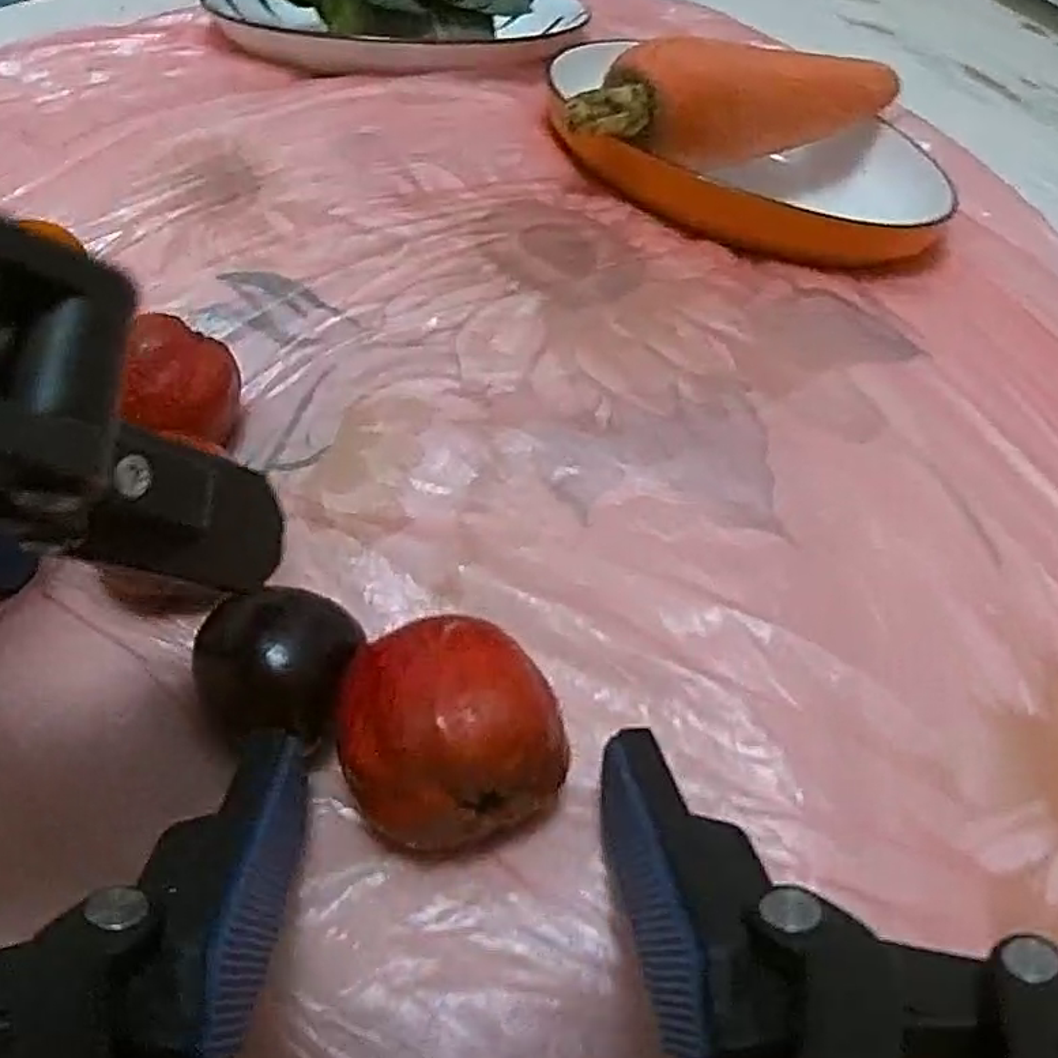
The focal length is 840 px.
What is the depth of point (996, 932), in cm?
11.4
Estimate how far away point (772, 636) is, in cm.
15.0
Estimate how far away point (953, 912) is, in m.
0.117
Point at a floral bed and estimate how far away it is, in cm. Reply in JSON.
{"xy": [1038, 106], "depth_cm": 47.9}
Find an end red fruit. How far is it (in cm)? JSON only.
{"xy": [454, 752], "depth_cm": 11.0}
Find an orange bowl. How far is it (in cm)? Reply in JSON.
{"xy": [764, 198], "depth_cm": 23.6}
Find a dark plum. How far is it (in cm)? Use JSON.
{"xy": [274, 661], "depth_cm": 12.5}
